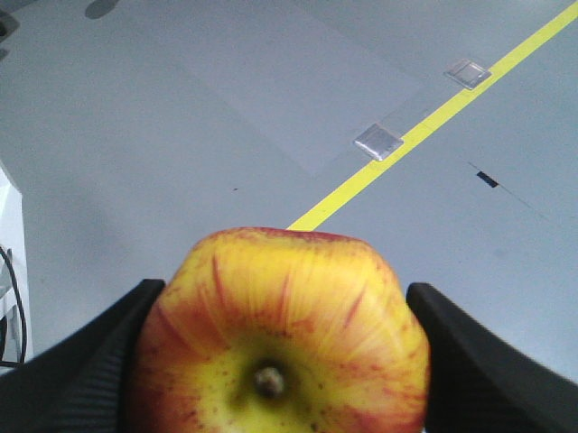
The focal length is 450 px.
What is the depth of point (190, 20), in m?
1.859
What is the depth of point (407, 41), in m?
1.705
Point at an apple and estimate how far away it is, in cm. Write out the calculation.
Position in the image: (280, 331)
Edge pixels: (141, 330), (423, 330)
Size in the image = 423 − 141 = 282 px
Physical size ≈ 6.2 cm
Depth = focal length × physical size ÷ size in the image = 450 × 6.2 ÷ 282 = 9.9 cm
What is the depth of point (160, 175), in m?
1.419
